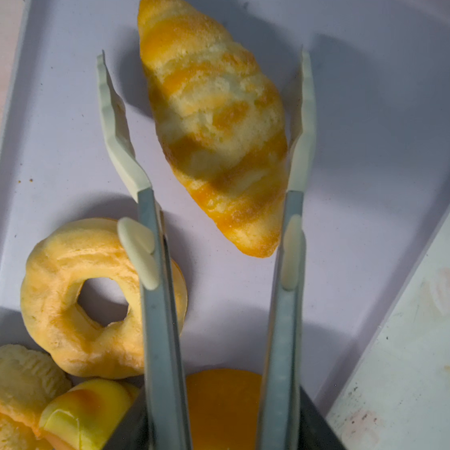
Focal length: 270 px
(1) To crop away whatever lies beyond the croissant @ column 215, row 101, on the side opposite the doughnut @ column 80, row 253, which edge of the image would you trim, right or left?
[A] right
[B] left
Solution: [A]
(2) If the doughnut were shoved to the right across the picture, would it head toward the middle or the edge?
[A] the middle
[B] the edge
Solution: [A]
(3) Pulling a blind down over this picture from the top, which disappears first: the doughnut or the croissant?
[A] the croissant
[B] the doughnut
Solution: [A]
(4) With y pointing up, when moving the mouse from the doughnut to the croissant, is the vertical offset positive or negative?
[A] negative
[B] positive
Solution: [B]
